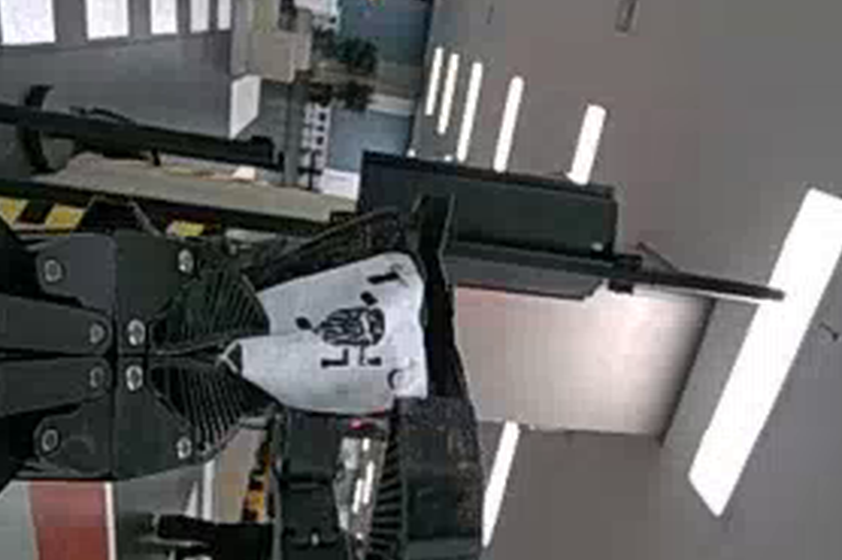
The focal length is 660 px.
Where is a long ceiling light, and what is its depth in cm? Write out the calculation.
Position in the image: (773, 349)
Endpoints: (702, 500), (835, 198)
Size in pixels = sqrt((835 - 702)^2 + (500 - 198)^2) = 330 px
Actual size ≈ 123.7 cm
Depth = focal length * actual size / size in pixels = 660 * 123.7 / 330 = 247.4 cm
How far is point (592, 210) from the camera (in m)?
1.798
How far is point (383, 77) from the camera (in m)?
11.106
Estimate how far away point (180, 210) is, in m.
1.546
